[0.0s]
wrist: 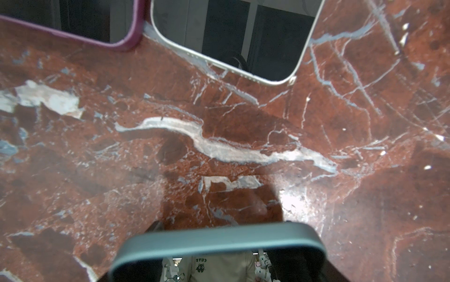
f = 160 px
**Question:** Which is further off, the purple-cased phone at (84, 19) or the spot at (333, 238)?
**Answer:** the spot at (333, 238)

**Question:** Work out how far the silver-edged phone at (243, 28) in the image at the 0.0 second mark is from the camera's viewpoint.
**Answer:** 0.072 meters

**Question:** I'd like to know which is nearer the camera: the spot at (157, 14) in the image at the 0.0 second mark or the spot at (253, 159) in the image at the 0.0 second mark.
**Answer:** the spot at (157, 14) in the image at the 0.0 second mark

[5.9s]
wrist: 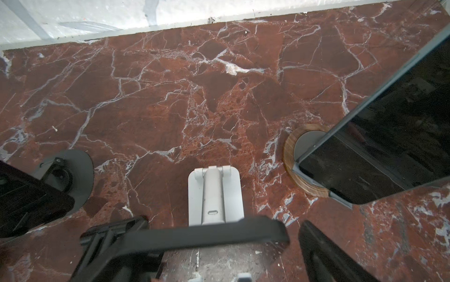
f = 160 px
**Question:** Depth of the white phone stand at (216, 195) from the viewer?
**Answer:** 0.156 meters

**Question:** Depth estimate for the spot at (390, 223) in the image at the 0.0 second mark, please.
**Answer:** 0.102 meters

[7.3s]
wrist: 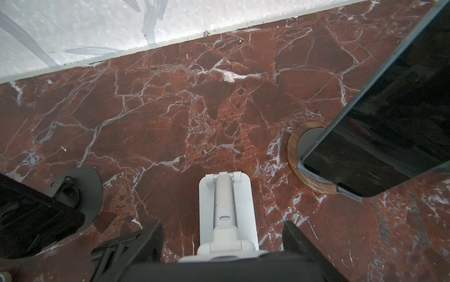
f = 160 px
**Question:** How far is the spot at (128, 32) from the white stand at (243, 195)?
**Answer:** 0.352 meters

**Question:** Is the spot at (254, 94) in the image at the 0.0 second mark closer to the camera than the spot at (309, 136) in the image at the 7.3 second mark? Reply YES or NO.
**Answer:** YES

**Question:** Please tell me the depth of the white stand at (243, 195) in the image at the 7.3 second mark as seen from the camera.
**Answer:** 0.193 meters

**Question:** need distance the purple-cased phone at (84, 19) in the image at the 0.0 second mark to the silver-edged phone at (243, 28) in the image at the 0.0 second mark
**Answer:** 0.070 meters

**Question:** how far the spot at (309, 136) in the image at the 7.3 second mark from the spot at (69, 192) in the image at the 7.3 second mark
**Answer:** 0.330 meters

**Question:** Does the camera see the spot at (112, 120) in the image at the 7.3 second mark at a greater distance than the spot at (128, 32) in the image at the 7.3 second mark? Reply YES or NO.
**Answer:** NO

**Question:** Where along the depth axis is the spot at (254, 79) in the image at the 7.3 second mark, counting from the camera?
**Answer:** 0.267 meters

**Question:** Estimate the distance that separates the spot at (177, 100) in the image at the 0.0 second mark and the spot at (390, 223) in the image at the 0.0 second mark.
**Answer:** 0.151 meters

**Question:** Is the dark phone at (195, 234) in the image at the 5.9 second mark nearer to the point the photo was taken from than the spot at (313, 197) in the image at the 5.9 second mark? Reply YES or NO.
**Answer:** YES

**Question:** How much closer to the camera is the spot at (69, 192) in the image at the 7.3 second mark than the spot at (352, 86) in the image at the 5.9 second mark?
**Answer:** 0.046 meters

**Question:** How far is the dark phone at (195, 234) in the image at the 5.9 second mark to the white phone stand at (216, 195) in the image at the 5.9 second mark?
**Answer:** 0.098 meters

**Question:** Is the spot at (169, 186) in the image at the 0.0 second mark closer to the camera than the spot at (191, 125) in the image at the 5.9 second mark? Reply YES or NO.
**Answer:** YES

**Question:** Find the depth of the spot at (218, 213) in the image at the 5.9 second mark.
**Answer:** 0.140 meters

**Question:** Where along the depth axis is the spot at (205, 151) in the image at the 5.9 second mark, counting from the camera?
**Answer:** 0.222 meters

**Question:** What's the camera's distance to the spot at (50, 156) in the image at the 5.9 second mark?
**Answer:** 0.218 meters

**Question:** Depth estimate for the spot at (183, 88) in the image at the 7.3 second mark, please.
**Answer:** 0.268 meters

